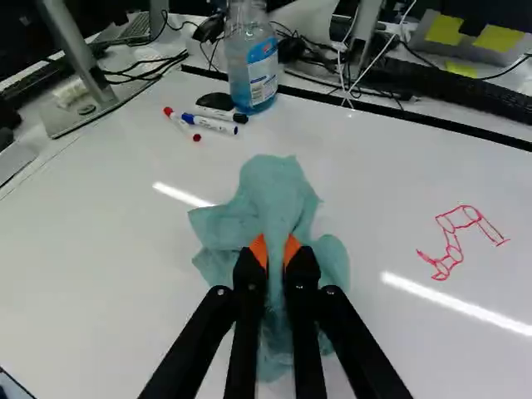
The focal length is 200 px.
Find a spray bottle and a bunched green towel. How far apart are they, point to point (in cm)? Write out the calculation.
Spray bottle: at (252, 66), depth ≈ 34.9 cm
Bunched green towel: at (278, 195), depth ≈ 18.5 cm
Gap in the image plane ≈ 24.2 cm
Depth gap = 34.9 − 18.5 = 16.4 cm
Straight-line distance = √(gap in the image plane² + depth gap²) = √(24.2² + 16.4²) = 29.2 cm
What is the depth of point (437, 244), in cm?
26.6
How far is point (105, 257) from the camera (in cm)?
24.8
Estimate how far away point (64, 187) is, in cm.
30.6
